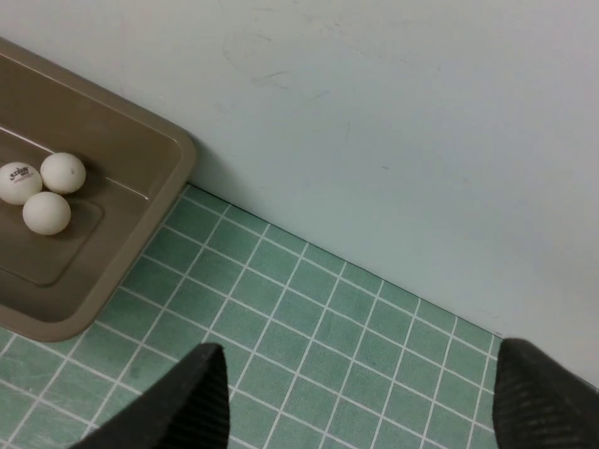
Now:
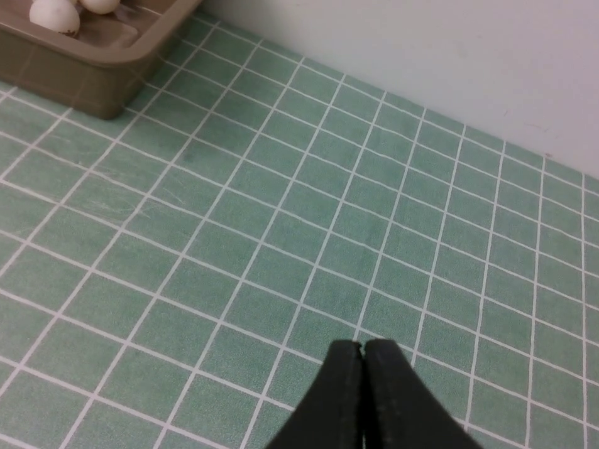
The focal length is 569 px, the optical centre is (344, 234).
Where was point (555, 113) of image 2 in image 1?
[504, 309]
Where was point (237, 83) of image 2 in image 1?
[196, 267]
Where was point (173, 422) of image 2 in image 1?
out of view
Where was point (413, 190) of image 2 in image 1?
[354, 390]
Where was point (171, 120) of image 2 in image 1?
[123, 324]
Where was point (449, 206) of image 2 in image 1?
[387, 408]
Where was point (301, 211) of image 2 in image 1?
[238, 428]
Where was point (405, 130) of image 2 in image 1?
[357, 313]
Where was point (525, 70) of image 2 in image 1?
[477, 276]
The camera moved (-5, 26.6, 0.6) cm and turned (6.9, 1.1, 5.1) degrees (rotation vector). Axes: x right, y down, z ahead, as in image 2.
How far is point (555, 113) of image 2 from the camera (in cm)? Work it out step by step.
Match in image 1: (504, 309)
Lens distortion: small
Corrected for the turn = (504, 309) rotated by (-6.9, -1.1, -5.1) degrees = (505, 365)
Disparity in y = 365 - 113 = 252 px
Pixels from centre = 365 - 234 = 131 px
Depth = (focal length · move down - pixels from centre · move ahead) / disparity = (569 · 26.6 - 131 · 0.6) / 252 = (15135.4 - 78.6) / 252 = 15056.8 / 252 = 59.7 cm
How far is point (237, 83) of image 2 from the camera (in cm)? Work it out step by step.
Match in image 1: (196, 267)
Lens distortion: small
Corrected for the turn = (196, 267) rotated by (-6.9, -1.1, -5.1) degrees = (189, 351)
Disparity in y = 351 - 83 = 268 px
Pixels from centre = 351 - 234 = 117 px
Depth = (focal length · move down - pixels from centre · move ahead) / disparity = (569 · 26.6 - 117 · 0.6) / 268 = (15135.4 - 70.2) / 268 = 15065.2 / 268 = 56.2 cm
